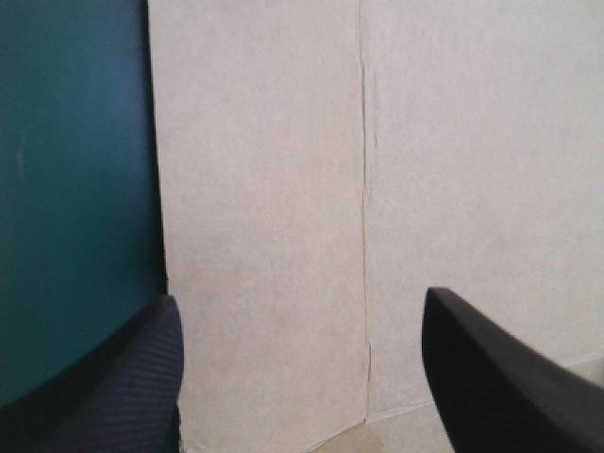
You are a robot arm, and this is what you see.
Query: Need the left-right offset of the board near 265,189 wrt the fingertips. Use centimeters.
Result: left 1.6
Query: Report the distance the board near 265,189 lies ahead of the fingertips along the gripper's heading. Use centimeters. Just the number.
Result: 10.8
